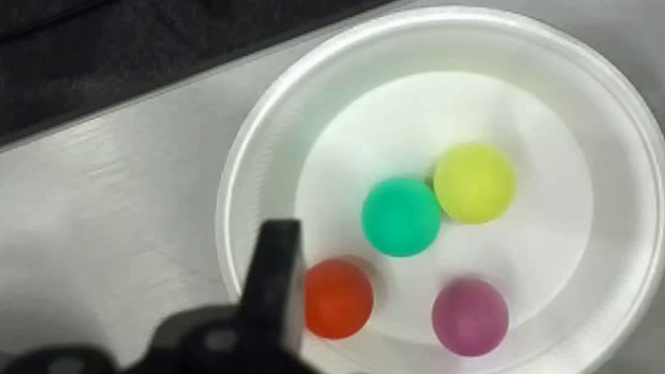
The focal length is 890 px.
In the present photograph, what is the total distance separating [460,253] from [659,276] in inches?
4.00

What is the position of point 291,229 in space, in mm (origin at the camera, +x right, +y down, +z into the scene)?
(-7, 7, 148)

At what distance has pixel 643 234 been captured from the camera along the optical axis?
0.446 metres

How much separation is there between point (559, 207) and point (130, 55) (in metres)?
0.850

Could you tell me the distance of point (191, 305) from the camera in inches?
19.13

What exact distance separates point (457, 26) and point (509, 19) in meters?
0.023

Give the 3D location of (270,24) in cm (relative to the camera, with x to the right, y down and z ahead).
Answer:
(-8.2, -21.7, 117.6)

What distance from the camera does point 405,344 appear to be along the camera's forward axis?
0.480 metres

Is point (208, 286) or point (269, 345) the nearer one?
point (269, 345)

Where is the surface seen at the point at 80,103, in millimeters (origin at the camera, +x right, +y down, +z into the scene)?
(-342, -115, 1219)

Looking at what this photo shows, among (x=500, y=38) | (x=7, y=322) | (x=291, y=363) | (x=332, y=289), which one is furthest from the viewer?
(x=7, y=322)

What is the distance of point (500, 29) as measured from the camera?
0.396 metres

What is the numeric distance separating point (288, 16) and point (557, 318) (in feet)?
2.545

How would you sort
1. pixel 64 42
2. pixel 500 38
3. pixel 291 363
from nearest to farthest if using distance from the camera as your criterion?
pixel 291 363 → pixel 500 38 → pixel 64 42

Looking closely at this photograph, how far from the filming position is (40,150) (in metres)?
0.450

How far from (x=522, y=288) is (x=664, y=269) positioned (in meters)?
0.074

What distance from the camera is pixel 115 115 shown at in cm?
44.3

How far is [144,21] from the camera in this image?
1.177m

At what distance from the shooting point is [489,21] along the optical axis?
1.287ft

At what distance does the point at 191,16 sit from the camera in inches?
46.20

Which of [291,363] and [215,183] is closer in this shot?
[291,363]

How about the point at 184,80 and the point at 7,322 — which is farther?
the point at 7,322

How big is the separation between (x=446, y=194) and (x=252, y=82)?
0.109m
